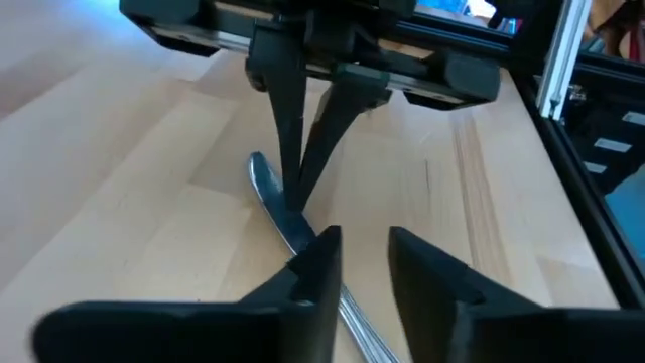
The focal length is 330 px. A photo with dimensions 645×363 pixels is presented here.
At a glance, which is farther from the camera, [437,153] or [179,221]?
[437,153]

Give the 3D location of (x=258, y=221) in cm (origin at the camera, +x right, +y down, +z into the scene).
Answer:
(-4.1, 2.3, 20.1)

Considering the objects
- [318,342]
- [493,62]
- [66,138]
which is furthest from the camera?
[493,62]

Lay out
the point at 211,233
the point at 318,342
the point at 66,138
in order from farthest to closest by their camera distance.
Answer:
the point at 66,138
the point at 211,233
the point at 318,342

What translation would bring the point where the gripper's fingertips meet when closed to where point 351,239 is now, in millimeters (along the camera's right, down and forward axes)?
(6, 15, 94)

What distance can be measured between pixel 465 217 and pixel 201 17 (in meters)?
0.20

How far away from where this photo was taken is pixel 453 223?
0.743 feet

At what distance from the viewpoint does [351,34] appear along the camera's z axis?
0.501ft

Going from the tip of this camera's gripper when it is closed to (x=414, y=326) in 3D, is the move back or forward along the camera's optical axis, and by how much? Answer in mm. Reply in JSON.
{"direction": "back", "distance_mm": 29}

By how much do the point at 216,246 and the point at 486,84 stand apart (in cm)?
16.9

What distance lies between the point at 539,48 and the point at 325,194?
348 mm

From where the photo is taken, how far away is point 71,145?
0.22 metres

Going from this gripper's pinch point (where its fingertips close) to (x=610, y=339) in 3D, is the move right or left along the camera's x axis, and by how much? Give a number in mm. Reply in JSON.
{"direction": "right", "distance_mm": 20}

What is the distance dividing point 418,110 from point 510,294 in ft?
0.92

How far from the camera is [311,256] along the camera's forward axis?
0.263 feet

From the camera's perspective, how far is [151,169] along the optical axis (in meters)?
0.21

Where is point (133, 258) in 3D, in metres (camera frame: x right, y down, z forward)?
(-0.102, 0.039, 0.172)

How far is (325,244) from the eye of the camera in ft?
0.29

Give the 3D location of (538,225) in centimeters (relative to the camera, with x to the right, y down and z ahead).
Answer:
(15.8, 3.0, 23.9)

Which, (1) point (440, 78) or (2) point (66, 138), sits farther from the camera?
(2) point (66, 138)

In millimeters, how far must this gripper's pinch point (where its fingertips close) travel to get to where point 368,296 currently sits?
84

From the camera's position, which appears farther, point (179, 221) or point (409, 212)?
point (409, 212)

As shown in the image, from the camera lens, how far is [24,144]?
0.694ft

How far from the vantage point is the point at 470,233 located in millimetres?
223

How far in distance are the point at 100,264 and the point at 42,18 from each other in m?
0.31

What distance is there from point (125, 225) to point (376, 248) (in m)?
0.15

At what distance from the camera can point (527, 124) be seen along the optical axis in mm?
333
